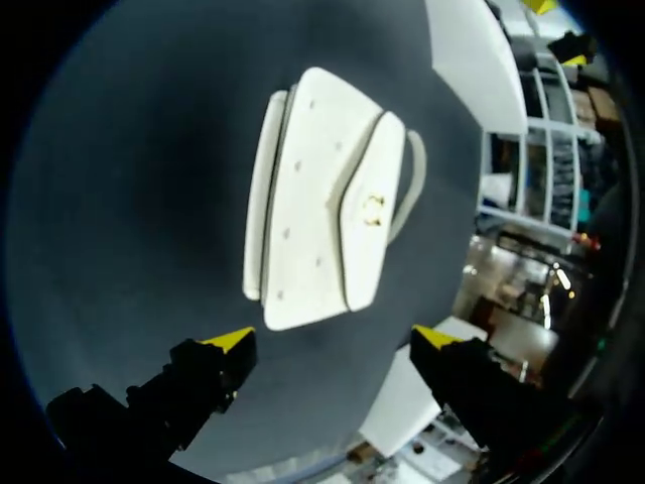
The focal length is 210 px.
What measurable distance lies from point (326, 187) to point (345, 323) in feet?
0.683

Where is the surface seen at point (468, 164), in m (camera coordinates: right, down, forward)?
(0.323, -0.206, 0.407)

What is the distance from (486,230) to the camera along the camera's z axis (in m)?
2.039

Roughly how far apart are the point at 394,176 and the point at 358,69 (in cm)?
15.0

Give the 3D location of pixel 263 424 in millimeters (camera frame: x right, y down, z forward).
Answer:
(-117, 294, 263)

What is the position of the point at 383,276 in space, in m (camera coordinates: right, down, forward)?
(0.076, 0.038, 0.314)

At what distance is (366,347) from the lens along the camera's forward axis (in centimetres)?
34.8

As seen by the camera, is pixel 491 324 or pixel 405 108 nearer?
pixel 405 108

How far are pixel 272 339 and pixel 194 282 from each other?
4.49 inches

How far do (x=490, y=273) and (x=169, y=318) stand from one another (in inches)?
177.41

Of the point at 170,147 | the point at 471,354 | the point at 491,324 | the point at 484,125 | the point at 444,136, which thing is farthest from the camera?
the point at 491,324

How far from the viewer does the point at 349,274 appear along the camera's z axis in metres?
0.185

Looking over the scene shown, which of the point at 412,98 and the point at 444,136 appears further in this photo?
the point at 444,136

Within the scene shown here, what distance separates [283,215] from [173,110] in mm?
136

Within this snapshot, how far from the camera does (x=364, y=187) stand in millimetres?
166

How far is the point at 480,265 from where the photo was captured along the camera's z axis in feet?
11.078

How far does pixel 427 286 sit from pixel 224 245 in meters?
0.395

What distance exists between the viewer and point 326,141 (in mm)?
138

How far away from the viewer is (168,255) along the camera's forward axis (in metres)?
0.144

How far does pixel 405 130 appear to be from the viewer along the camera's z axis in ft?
0.849

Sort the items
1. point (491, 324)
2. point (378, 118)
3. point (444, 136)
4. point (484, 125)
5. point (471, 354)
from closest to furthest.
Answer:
point (471, 354) < point (378, 118) < point (444, 136) < point (484, 125) < point (491, 324)

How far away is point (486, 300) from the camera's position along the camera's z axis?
336.6 centimetres
